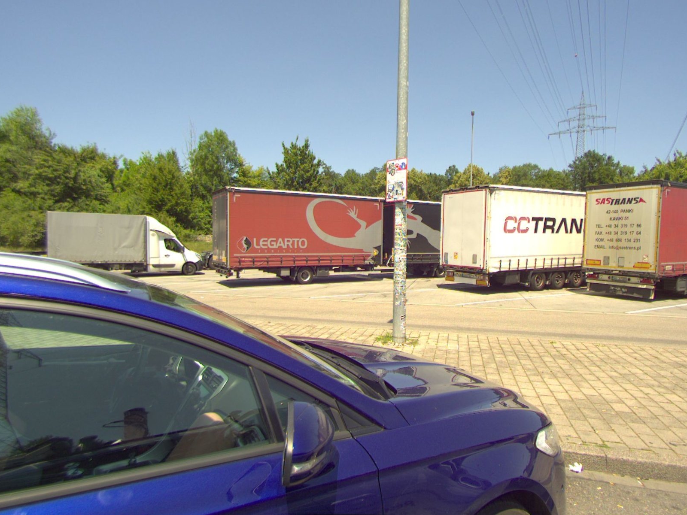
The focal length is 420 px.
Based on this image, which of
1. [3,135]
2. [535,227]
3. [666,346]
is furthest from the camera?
[3,135]

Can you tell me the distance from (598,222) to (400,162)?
12.8 m

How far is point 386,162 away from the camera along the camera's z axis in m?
6.64

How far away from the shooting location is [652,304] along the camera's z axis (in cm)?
1325

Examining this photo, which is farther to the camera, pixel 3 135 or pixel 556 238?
pixel 3 135

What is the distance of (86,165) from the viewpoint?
39344 mm

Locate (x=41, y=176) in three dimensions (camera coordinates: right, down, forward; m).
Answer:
(-27.54, -7.11, 38.56)

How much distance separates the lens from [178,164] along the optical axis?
148ft

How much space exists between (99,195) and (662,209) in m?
41.5

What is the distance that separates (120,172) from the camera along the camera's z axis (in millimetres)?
43653

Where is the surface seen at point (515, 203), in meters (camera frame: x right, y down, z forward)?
(6.72, -2.05, 16.57)

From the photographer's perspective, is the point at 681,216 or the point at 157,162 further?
the point at 157,162

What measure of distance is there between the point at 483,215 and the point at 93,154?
44.6m

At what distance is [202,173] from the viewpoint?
40367mm

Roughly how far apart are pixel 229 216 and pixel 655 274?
53.8 feet

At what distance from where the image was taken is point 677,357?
5773 millimetres

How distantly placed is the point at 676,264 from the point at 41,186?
4358 cm

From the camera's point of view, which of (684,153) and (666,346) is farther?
(684,153)

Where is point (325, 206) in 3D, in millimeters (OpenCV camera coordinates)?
(-856, -2272, 19522)

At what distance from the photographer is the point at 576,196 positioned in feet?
60.8

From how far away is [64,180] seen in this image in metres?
36.0

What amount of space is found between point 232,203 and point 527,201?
11.9 metres

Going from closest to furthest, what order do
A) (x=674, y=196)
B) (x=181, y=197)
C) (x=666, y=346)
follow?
1. (x=666, y=346)
2. (x=674, y=196)
3. (x=181, y=197)
